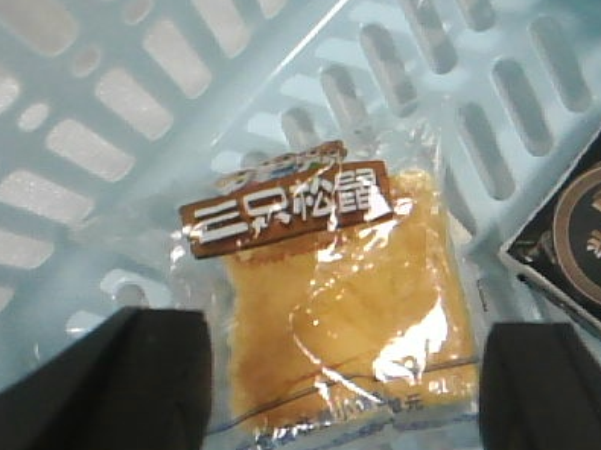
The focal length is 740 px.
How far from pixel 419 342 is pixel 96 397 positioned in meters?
0.133

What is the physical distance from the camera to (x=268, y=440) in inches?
8.39

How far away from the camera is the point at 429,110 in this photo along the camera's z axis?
0.275 m

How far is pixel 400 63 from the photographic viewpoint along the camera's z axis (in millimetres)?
279

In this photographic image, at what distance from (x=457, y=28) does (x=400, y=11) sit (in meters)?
0.022

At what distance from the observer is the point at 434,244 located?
0.219 meters

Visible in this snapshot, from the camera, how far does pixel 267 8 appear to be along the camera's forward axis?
0.869ft

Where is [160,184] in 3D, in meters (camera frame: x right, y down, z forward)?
(-0.051, -0.015, 0.281)

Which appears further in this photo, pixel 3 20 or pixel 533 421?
pixel 3 20

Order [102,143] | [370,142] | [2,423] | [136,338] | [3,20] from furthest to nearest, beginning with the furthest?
[370,142] → [102,143] → [3,20] → [136,338] → [2,423]

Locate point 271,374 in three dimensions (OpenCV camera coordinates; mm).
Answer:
(-8, 42, 214)

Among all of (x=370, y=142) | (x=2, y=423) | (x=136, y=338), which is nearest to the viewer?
(x=2, y=423)

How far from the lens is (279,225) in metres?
0.216

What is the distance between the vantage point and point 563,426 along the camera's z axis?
0.285ft

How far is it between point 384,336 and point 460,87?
0.110m

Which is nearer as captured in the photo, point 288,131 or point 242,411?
point 242,411

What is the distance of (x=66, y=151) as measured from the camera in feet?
0.774

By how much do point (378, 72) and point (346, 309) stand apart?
0.342 ft

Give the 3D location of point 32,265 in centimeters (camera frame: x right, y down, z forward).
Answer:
(-9.2, 1.4, 26.9)

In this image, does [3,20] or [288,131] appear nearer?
[3,20]

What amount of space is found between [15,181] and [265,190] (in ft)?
0.240

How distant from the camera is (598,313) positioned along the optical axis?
0.234 m

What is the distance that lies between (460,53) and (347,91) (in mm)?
45
